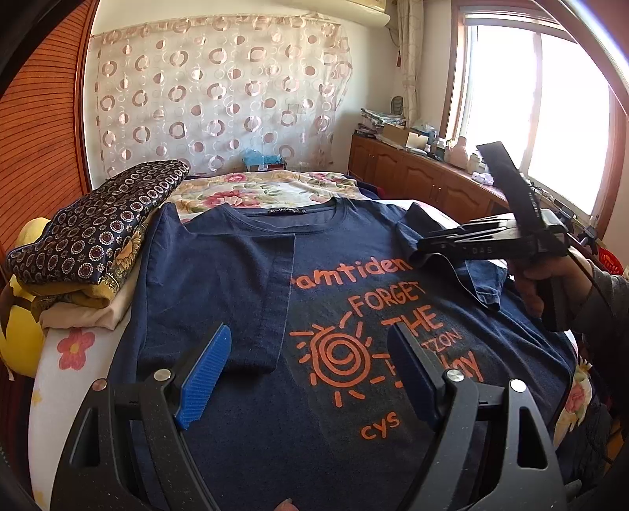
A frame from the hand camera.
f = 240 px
depth at the flowered bedspread at <252, 193> - 44.6 inches
depth reading for the surface at <321, 387> - 6.2 inches
nearer of the surface at <321, 291> and the surface at <241, 78> - the surface at <321, 291>
the surface at <344, 199> z-depth - 16.7 inches
depth diff the surface at <222, 78> - the surface at <322, 460> - 50.1 inches
